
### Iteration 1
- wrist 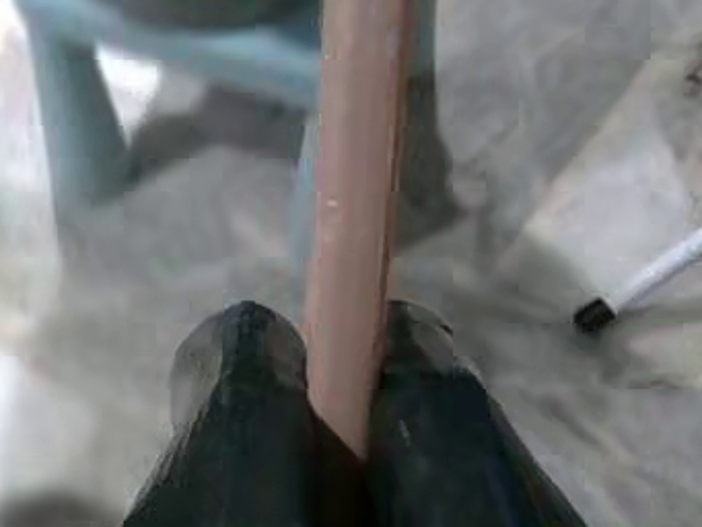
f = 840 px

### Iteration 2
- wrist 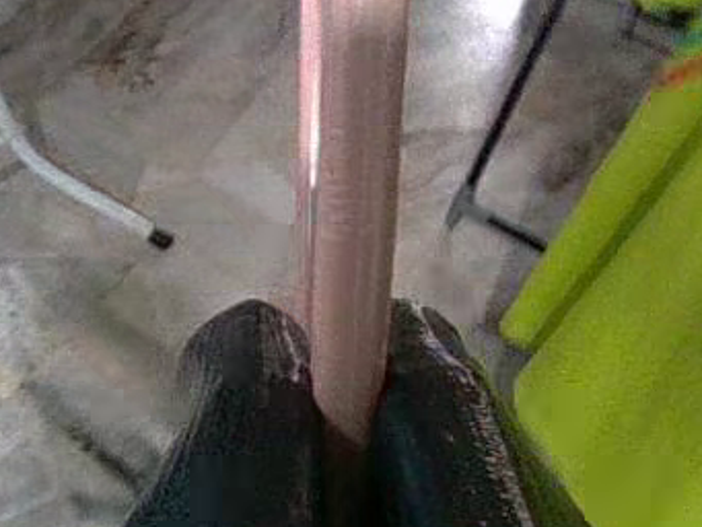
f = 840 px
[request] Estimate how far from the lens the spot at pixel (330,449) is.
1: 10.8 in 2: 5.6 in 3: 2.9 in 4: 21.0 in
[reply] 3
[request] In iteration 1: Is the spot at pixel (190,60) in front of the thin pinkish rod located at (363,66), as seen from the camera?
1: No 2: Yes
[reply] 1
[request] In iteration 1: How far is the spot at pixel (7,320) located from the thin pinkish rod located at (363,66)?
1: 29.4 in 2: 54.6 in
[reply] 1
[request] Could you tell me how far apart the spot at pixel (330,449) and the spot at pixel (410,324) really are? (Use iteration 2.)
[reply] 0.6 in
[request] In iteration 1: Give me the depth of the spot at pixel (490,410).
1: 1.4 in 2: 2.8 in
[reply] 2
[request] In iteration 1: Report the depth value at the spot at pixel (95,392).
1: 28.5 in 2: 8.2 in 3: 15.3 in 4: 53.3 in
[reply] 1
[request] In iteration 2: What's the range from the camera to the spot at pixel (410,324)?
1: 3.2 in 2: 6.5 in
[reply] 1
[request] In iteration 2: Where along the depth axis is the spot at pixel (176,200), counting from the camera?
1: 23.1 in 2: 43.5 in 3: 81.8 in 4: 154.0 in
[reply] 2
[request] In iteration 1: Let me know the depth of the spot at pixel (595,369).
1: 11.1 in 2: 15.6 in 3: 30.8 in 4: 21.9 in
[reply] 3
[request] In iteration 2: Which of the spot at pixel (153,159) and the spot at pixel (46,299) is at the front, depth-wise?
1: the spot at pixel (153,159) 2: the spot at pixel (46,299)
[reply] 2
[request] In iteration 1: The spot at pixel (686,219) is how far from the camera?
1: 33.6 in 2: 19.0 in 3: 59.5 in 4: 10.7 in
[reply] 1
